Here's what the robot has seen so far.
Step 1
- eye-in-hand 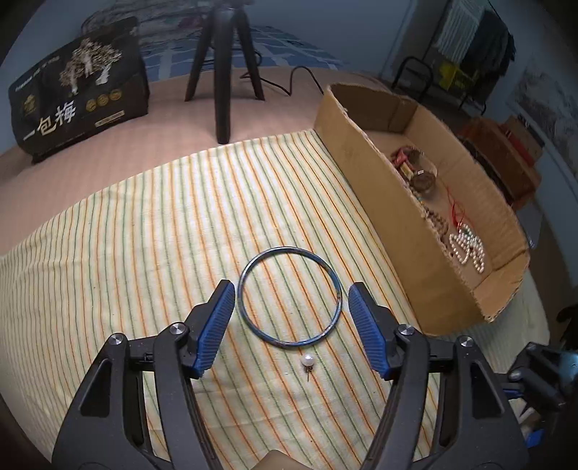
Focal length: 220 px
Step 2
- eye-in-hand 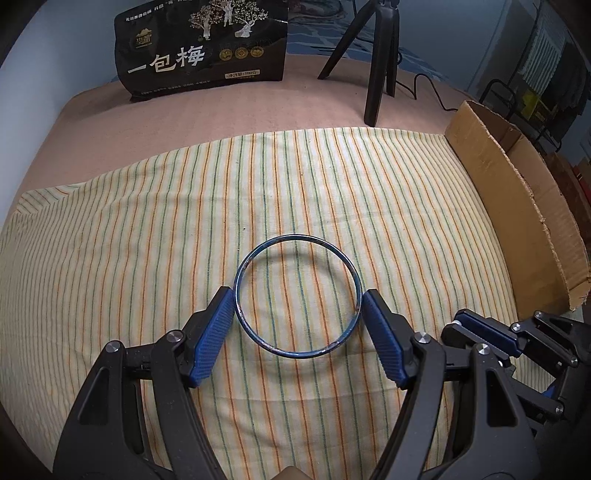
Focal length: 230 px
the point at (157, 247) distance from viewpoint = 0.132 meters
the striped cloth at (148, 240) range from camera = 0.133 meters
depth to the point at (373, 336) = 0.097 meters
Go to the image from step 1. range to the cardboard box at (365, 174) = 0.172 meters
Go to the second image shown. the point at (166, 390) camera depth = 0.047 meters
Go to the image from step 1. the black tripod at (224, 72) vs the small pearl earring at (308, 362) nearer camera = the small pearl earring
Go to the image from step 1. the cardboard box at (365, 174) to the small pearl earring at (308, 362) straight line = 0.146 meters
